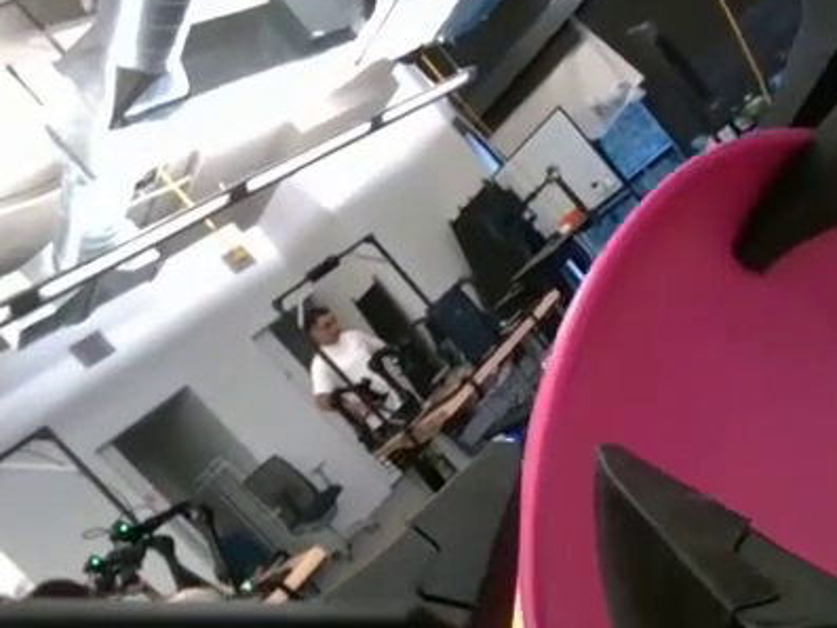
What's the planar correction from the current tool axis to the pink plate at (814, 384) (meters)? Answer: right by 0.085 m, down by 0.022 m
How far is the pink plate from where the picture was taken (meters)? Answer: ~0.203 m
